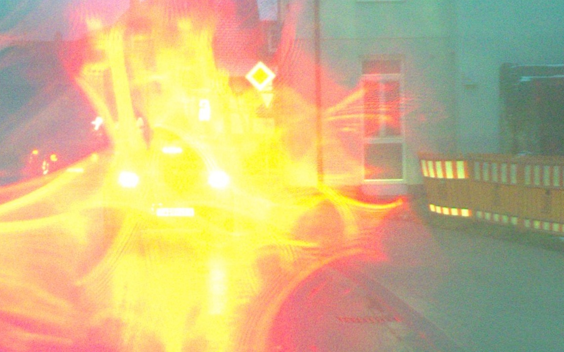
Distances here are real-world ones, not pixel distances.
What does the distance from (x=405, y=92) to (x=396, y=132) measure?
84 centimetres

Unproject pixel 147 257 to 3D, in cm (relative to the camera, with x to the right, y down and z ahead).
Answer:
(-180, 109, 2295)

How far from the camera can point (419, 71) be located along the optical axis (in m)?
35.2

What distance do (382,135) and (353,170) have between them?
0.94 m

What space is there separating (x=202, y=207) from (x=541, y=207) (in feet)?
14.9

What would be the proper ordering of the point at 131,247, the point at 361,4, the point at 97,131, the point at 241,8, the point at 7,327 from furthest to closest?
1. the point at 97,131
2. the point at 241,8
3. the point at 361,4
4. the point at 131,247
5. the point at 7,327

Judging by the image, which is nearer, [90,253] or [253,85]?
[90,253]

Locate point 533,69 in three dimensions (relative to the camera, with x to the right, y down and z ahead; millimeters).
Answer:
(4195, -1774, 28382)

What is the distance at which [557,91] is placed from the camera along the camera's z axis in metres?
29.8

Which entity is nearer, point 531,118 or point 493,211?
point 493,211

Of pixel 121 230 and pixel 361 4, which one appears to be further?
pixel 361 4

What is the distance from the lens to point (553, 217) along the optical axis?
21.6 m

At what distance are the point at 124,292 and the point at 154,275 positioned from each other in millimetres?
458

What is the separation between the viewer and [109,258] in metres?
22.8

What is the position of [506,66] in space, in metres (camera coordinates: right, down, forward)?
(4.54, -2.21, 34.47)

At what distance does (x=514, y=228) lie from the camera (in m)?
23.5

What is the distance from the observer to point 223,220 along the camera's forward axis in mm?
23022

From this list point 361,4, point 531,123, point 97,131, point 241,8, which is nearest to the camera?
point 531,123

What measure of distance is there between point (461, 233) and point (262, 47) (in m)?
20.4

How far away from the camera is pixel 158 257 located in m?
23.0

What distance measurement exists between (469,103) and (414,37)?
176 cm

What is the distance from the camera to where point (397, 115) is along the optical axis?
35.3 m

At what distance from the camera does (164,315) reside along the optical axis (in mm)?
22935
